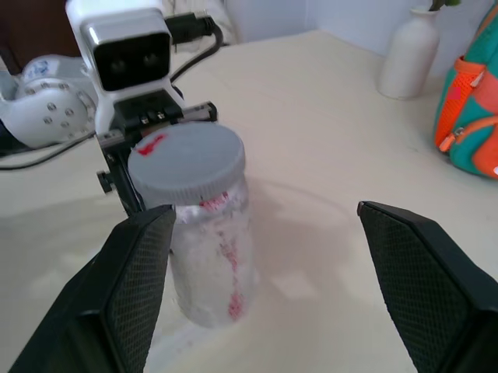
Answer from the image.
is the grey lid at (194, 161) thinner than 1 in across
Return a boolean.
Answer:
False
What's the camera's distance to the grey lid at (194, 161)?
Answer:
The z-distance from the camera to the grey lid at (194, 161) is 138 mm.
